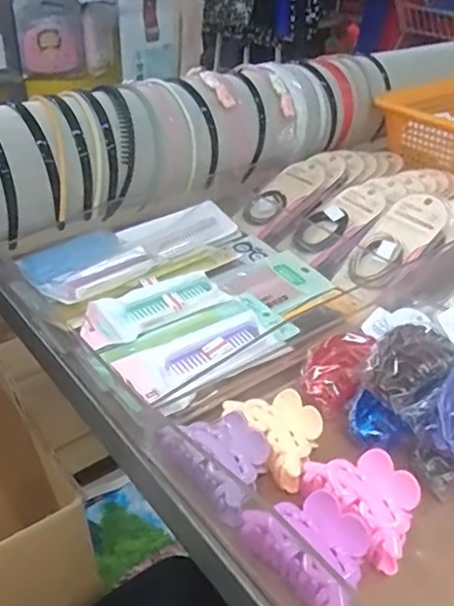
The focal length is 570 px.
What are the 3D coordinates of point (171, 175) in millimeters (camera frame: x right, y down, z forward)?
(-70, -161, 709)

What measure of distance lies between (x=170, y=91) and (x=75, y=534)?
504 millimetres

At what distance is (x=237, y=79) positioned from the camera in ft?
2.483

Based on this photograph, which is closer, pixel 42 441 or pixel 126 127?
pixel 42 441

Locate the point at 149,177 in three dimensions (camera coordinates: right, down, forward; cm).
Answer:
(-9.7, -15.6, 70.0)

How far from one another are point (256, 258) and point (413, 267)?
0.165 meters

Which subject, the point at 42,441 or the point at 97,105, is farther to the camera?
the point at 97,105

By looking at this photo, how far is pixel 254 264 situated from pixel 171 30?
1.215m

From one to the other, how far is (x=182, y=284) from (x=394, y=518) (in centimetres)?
27.8

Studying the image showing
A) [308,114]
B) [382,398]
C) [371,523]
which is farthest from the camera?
[308,114]

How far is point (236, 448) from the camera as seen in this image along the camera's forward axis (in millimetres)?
396

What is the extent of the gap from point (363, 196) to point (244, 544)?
474 millimetres

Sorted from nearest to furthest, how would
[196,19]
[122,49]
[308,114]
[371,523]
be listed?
[371,523], [308,114], [122,49], [196,19]

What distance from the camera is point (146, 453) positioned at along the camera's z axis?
41.8 centimetres

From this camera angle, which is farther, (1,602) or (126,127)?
(126,127)

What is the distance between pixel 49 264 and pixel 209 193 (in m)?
0.270

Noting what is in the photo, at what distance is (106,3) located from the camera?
133.0 cm

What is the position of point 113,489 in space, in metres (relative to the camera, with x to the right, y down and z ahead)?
(-0.211, 0.347, 1.048)

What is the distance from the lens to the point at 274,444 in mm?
402

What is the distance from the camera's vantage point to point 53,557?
46.8cm

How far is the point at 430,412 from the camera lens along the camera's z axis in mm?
395

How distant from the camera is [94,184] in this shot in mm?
631

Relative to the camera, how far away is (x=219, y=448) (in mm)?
397
